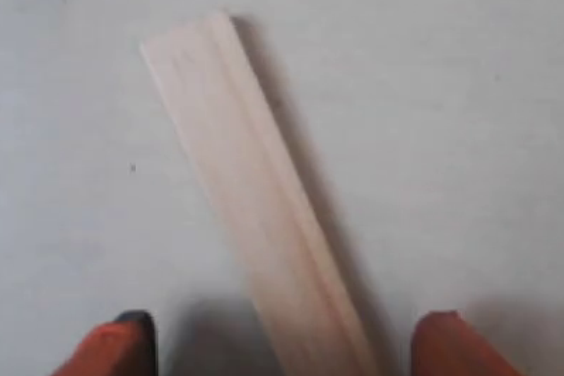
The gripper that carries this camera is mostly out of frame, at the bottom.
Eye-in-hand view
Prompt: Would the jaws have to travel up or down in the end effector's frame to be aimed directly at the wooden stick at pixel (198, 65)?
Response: Up.

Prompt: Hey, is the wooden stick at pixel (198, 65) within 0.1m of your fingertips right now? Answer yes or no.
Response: Yes.

